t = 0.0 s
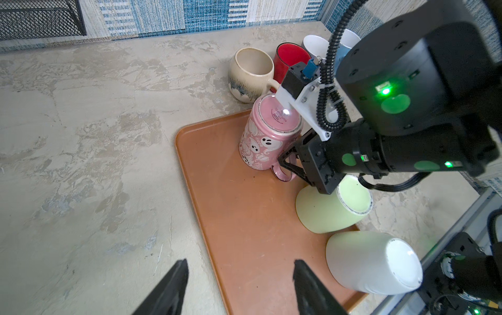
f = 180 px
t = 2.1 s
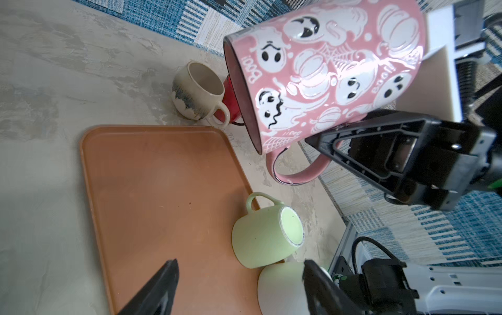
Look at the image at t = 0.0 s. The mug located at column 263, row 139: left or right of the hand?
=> right
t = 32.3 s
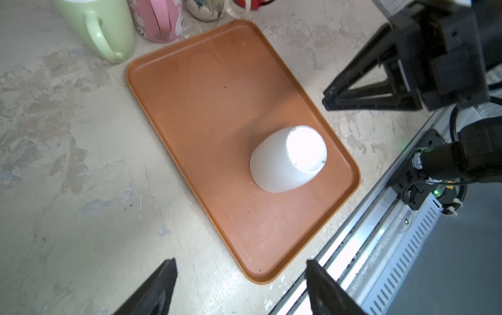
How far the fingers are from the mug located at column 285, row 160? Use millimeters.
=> 127 millimetres
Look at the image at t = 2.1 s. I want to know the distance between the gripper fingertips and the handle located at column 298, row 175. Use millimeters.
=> 102 millimetres
